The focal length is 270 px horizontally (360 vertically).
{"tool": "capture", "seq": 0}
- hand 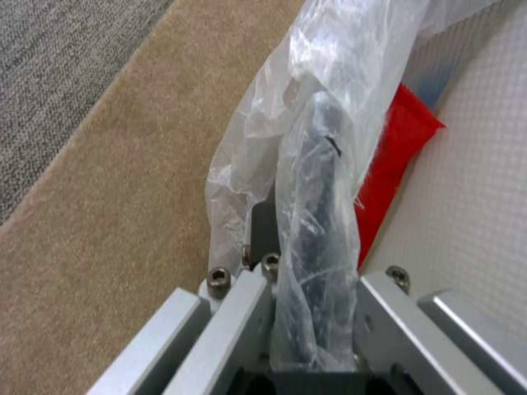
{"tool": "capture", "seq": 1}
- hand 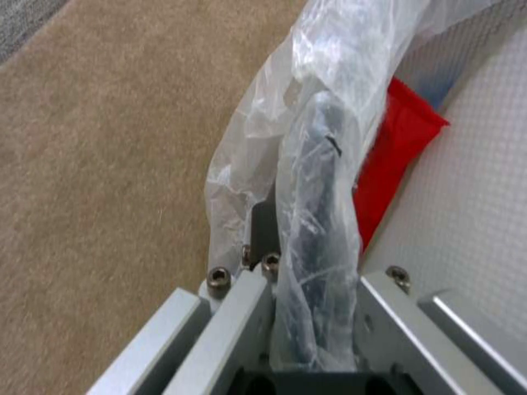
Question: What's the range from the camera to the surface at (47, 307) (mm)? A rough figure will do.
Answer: Approx. 276 millimeters

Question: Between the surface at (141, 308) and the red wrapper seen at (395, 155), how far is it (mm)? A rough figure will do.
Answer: Approx. 284 millimeters

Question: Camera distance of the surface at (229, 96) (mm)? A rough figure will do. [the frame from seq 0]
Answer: Approx. 419 millimeters

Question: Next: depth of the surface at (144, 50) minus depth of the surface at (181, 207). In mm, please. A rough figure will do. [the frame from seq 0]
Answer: Approx. 53 millimeters

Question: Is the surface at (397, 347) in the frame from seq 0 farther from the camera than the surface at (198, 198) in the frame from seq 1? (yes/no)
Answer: No

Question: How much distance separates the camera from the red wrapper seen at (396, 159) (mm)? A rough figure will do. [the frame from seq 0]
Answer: Approx. 173 millimeters

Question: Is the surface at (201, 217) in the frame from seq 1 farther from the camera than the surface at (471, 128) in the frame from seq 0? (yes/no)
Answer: Yes

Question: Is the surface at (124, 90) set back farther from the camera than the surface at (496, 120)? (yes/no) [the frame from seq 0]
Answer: Yes

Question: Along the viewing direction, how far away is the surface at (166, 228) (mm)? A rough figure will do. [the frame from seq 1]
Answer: Approx. 340 millimeters

